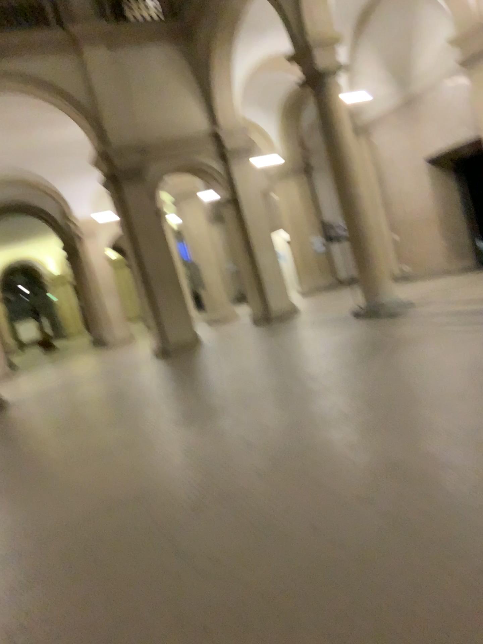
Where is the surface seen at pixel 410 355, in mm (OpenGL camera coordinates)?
(1575, -368, -4977)

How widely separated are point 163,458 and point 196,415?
90 centimetres

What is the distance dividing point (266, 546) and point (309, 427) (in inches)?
58.2

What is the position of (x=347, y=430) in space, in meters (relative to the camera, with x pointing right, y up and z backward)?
(0.73, -0.79, -3.67)

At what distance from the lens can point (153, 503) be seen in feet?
11.0

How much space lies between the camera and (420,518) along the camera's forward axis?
2.40 meters

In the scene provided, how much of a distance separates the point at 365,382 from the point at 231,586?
261 centimetres

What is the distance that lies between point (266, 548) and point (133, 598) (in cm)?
64

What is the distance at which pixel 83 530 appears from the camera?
325cm

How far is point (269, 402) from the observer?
4.80m

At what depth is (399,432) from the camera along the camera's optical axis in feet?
11.1

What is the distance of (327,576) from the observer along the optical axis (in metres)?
2.19

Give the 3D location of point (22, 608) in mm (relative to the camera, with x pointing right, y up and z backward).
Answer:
(-1042, -1407, -2570)

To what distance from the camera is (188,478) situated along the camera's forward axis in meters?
3.61

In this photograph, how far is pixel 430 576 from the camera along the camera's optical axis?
201 cm

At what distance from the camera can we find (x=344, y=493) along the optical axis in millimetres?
2820

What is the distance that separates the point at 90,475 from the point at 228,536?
1.82 metres
